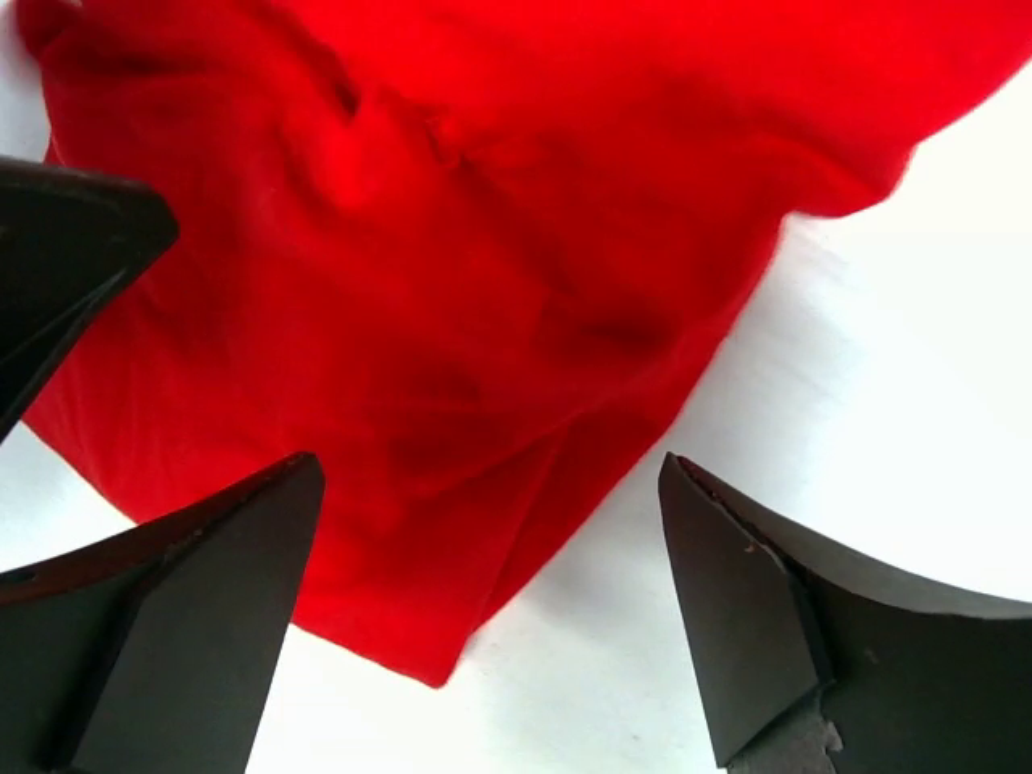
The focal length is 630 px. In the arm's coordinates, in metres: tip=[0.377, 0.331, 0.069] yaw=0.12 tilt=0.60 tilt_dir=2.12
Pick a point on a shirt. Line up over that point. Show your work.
Shirt: pixel (453, 242)
Spot straight below the gripper: (530, 412)
Gap right in the picture ≈ -0.023 m
Gap up in the picture ≈ 0.047 m
Picture right, in the arm's axes = (cos(yaw), sin(yaw)) = (cos(0.12), sin(0.12)) = (0.993, 0.120)
Picture up, in the arm's axes = (-sin(yaw), cos(yaw)) = (-0.120, 0.993)
Move = gap right * picture right + gap up * picture up = -0.023 * (0.993, 0.120) + 0.047 * (-0.120, 0.993) = (-0.028, 0.044) m
New position = tip + move = (0.377, 0.331) + (-0.028, 0.044) = (0.349, 0.375) m
Distance to move = sqrt((-0.028)^2 + 0.044^2) = 0.052 m
Lined up before the move (within 0.02 m)? 0.052 >= 0.02, so no
